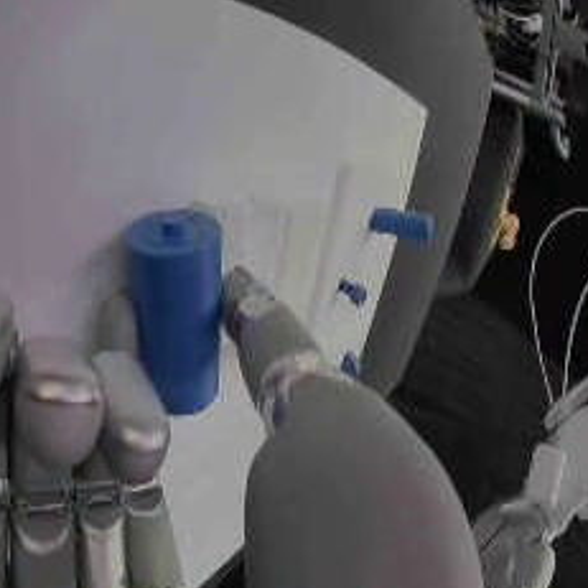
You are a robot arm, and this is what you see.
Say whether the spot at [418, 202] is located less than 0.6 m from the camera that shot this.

yes

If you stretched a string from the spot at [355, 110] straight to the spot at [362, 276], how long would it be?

Estimated: 0.120 m.

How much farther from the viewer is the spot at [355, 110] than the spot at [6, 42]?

Roughly 0.144 m farther from the camera.

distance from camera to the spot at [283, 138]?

0.161 m or so.

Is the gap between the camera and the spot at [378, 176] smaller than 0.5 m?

yes

